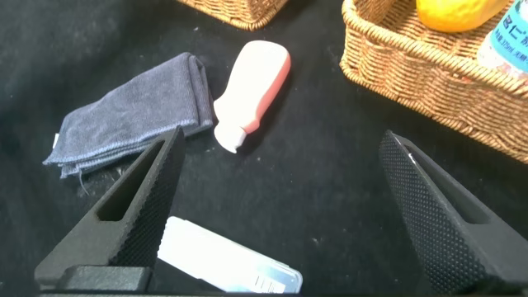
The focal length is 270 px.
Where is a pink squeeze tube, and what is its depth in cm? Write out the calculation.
Position in the image: (261, 68)
Endpoints: (221, 145), (274, 43)
Apparent size = √((274 - 221)² + (145 - 43)²) = 115 px
True size ≈ 11.5 cm
Depth = focal length · true size / apparent size = 270 · 11.5 / 115 = 27.0 cm
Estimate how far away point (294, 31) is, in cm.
30.3
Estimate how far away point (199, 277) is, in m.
0.217
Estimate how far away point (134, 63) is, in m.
0.349
